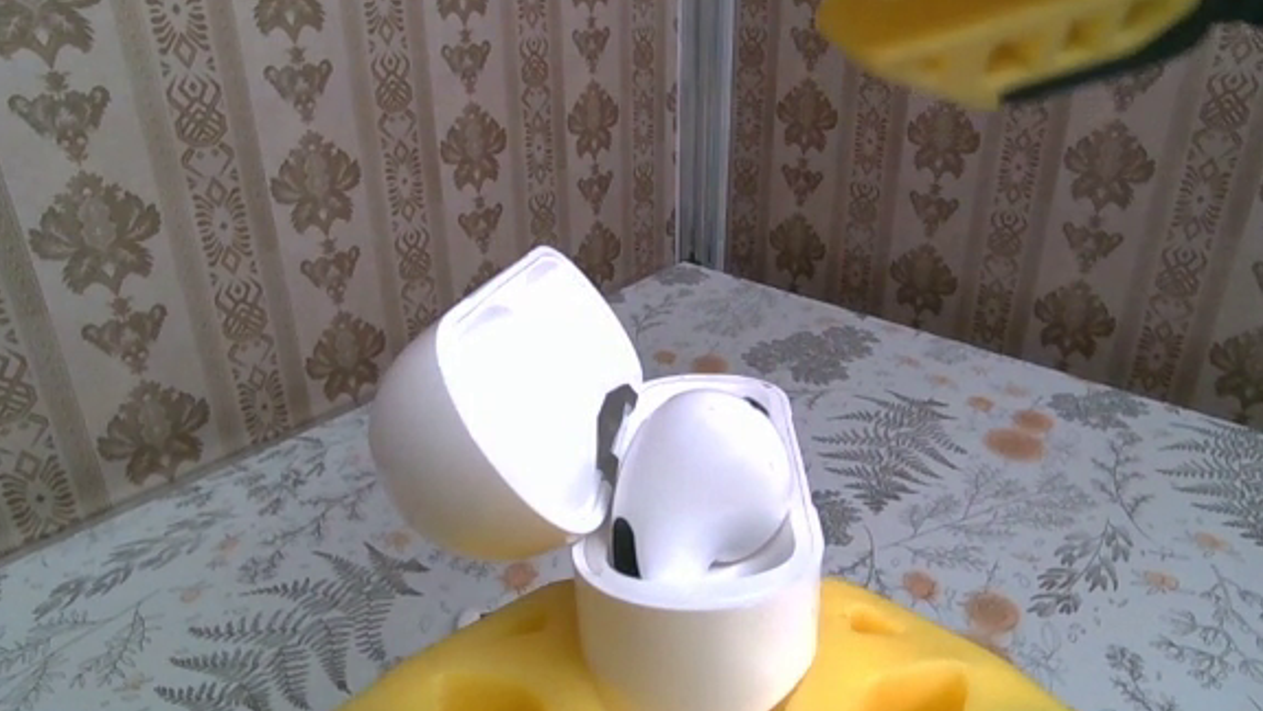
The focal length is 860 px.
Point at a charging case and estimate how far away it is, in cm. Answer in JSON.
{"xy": [498, 431], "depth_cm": 6.3}
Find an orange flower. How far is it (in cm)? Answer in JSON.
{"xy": [1014, 444], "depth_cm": 59.9}
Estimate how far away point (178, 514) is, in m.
0.514
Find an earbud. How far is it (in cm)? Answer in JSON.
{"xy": [702, 492], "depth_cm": 6.8}
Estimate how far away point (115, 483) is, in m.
0.547
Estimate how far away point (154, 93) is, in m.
0.507
